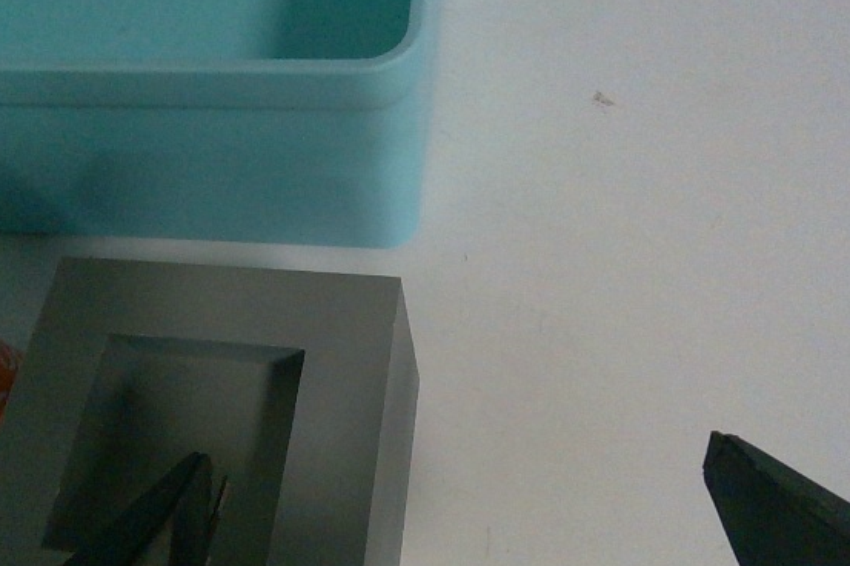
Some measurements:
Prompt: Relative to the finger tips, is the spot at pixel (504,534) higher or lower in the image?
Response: In the image, the spot at pixel (504,534) appears lower than the finger tips.

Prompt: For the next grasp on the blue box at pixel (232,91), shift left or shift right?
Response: My answer: left.

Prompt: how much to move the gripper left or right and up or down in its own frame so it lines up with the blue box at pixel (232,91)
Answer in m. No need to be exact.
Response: It's 0.05 meters to the left and 0.04 meters up.

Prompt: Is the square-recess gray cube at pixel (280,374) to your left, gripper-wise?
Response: Yep.

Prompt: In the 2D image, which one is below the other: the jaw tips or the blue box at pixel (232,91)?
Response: The jaw tips appear below the blue box at pixel (232,91) in the 2D image.

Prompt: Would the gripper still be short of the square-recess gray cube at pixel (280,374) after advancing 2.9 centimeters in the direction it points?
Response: Yep.

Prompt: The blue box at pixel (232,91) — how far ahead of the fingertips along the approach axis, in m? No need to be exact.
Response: Something like 0.09 meters.

